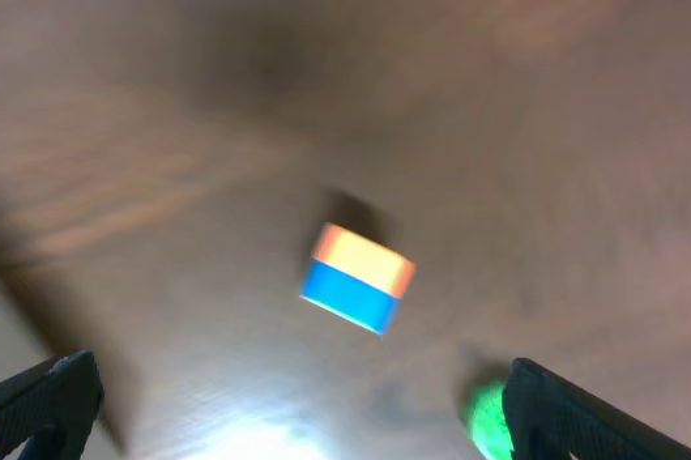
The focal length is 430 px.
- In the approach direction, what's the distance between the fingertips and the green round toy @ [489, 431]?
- 13.1 centimeters or so.
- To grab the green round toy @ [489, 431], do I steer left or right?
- It's right for the green round toy @ [489, 431].
